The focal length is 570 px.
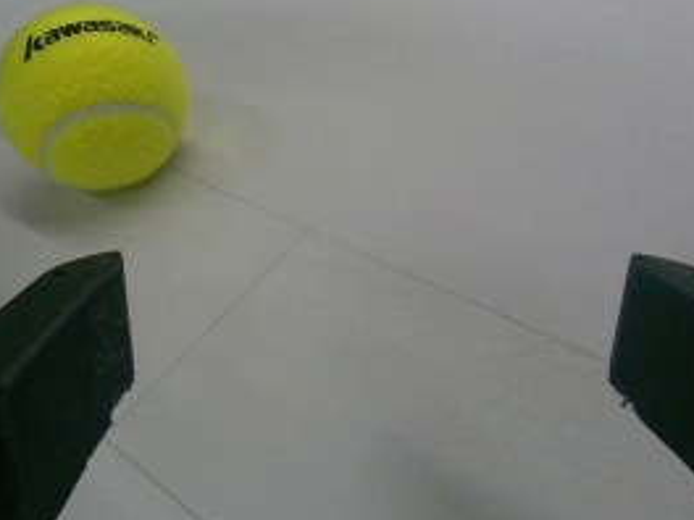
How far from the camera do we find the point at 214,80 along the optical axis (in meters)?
0.274

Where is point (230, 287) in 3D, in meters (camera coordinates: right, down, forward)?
(-0.038, 0.009, 0.185)

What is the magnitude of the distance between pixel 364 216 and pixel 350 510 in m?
0.101

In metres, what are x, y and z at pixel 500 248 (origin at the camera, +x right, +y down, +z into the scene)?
(0.050, -0.004, 0.190)

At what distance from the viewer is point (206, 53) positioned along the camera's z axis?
29.3 centimetres

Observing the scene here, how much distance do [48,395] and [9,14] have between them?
0.376 m

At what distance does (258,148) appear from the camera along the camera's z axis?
0.235m

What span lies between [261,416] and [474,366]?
0.060 meters

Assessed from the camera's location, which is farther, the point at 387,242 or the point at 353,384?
the point at 387,242

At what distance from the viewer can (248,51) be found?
0.291 m

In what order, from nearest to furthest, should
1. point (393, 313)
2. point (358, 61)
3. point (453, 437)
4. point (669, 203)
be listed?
point (453, 437)
point (393, 313)
point (669, 203)
point (358, 61)

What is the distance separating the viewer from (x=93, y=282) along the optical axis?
7.9cm

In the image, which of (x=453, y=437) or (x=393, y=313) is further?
(x=393, y=313)

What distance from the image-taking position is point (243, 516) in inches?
5.40

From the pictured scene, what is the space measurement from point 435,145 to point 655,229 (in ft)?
0.273

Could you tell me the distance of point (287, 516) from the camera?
13.7cm

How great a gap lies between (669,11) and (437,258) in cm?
20.3

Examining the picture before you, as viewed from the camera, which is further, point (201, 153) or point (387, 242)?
point (201, 153)

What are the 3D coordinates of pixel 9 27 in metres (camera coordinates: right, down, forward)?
(-0.206, -0.142, 0.334)

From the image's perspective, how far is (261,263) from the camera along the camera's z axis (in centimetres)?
19.2

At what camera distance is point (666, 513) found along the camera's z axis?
5.23 inches

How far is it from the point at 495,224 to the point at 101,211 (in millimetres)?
147

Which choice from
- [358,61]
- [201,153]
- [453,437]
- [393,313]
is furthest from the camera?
[358,61]
